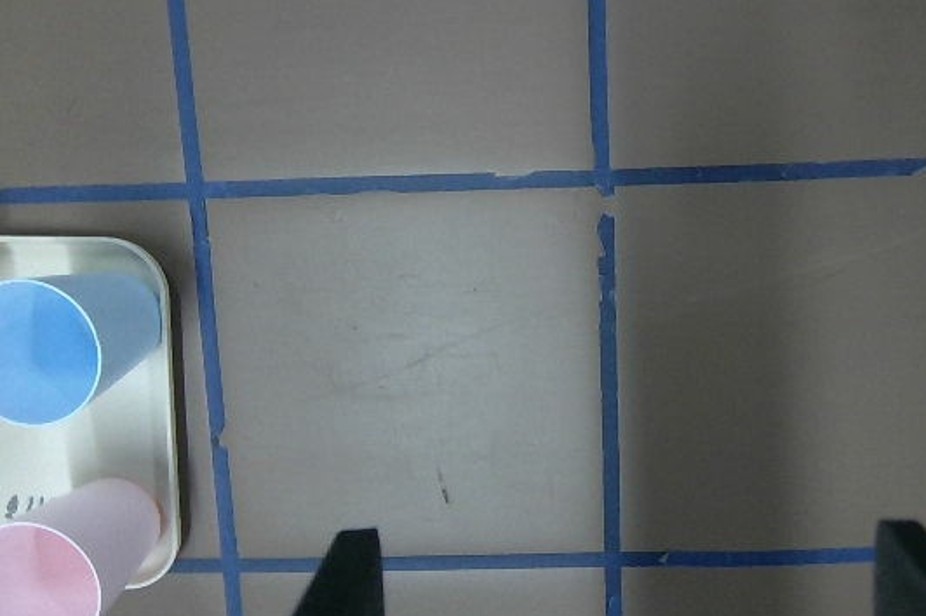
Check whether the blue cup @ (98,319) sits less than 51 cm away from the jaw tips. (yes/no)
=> yes
